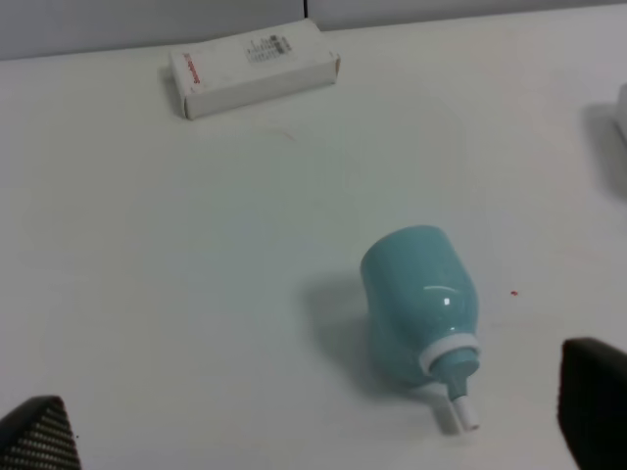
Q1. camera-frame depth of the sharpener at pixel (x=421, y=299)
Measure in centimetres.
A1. 33.7 centimetres

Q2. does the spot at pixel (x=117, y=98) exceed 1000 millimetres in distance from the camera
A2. no

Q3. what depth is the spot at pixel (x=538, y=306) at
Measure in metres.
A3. 0.430 metres

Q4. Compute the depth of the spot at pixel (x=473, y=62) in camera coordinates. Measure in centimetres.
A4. 63.2 centimetres

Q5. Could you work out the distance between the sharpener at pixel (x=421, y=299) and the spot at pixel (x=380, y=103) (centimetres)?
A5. 30.5 centimetres

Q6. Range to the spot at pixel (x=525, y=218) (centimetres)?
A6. 48.6 centimetres

